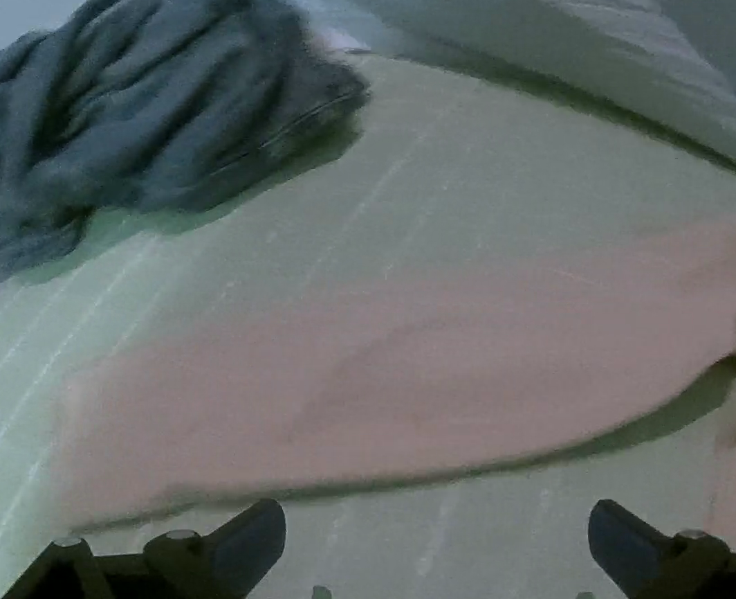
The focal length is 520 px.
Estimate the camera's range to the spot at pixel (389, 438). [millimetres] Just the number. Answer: 219
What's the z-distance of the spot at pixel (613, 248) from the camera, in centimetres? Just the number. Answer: 29.9
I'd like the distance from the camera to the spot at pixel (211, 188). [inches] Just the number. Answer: 12.4
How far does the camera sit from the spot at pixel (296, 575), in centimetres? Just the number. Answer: 18.0
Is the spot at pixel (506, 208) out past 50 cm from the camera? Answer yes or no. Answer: No
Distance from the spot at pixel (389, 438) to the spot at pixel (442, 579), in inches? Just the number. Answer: 2.6
